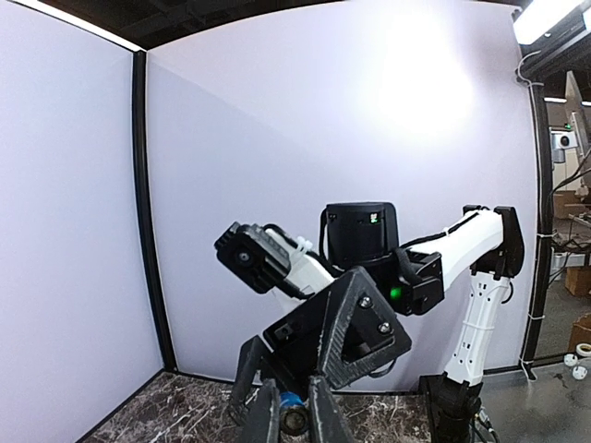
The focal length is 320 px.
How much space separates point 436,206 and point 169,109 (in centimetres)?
71.8

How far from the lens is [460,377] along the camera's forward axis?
1.448ft

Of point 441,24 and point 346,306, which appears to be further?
point 441,24

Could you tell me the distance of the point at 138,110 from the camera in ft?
2.595

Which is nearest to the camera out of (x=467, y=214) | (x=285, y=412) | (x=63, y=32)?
(x=285, y=412)

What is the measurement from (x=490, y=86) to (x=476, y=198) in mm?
261

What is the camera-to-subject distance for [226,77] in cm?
72.9

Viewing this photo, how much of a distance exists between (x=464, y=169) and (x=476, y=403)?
0.476 m

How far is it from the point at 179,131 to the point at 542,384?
3.731 ft

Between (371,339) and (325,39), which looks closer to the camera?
(371,339)

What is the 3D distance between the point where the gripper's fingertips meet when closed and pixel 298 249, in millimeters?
154

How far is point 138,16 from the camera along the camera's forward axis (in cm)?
248.7

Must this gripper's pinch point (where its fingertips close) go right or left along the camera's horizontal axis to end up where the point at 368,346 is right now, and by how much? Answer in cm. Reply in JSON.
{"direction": "right", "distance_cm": 4.9}

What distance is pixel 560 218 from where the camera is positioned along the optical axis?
0.551 metres

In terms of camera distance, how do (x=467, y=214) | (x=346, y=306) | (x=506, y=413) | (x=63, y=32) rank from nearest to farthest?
(x=346, y=306)
(x=467, y=214)
(x=506, y=413)
(x=63, y=32)

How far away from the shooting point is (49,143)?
527mm

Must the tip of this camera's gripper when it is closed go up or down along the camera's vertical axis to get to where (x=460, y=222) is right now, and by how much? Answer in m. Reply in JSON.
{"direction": "up", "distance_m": 0.054}

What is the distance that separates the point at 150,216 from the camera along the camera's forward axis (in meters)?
0.843

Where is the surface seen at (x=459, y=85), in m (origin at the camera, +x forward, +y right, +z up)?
(0.586, 0.380, 0.305)

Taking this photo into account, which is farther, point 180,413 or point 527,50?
point 180,413

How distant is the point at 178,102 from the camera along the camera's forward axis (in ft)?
2.543

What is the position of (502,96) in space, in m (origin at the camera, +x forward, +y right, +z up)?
(0.560, 0.484, 0.285)

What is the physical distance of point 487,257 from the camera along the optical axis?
0.446m

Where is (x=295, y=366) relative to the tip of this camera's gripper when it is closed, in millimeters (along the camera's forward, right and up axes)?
(143, 4, -61)

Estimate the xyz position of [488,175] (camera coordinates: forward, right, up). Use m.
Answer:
(0.600, 0.442, 0.104)

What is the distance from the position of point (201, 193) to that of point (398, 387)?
724 mm

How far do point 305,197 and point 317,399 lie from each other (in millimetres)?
655
